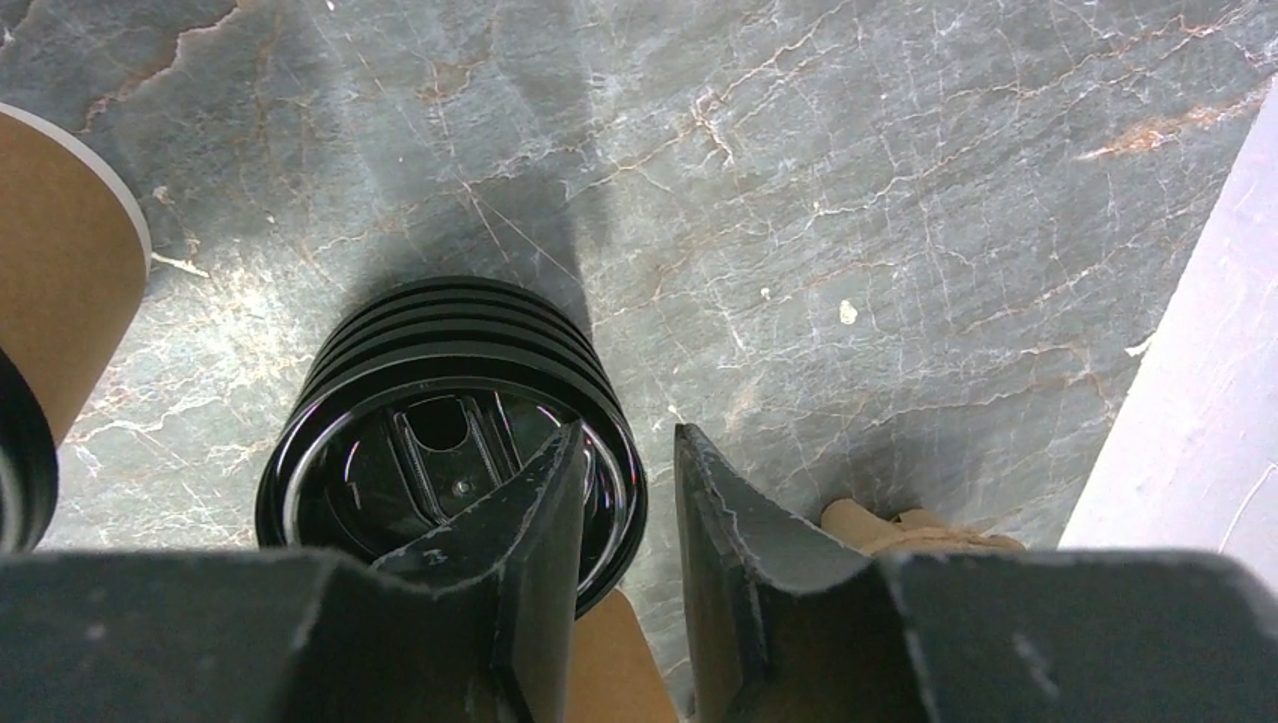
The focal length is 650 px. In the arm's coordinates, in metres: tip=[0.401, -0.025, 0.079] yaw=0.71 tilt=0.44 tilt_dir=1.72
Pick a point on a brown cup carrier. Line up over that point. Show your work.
Brown cup carrier: at (73, 237)
Going straight down, the gripper lands at: (626, 430)
Error right in the image ≈ -0.106 m
Error up in the image ≈ 0.047 m
Image right, in the arm's axes = (cos(yaw), sin(yaw)) = (cos(0.71), sin(0.71)) = (0.758, 0.652)
Image up, in the arm's axes = (-sin(yaw), cos(yaw)) = (-0.652, 0.758)
Move = error right × image right + error up × image up = -0.106 × (0.758, 0.652) + 0.047 × (-0.652, 0.758) = (-0.111, -0.033) m
Target = tip + move = (0.401, -0.025) + (-0.111, -0.033) = (0.290, -0.058) m
Distance to move = √((-0.111)² + (-0.033)²) = 0.116 m
Already lined up (within 0.02 m)? 0.116 ≥ 0.02, so no
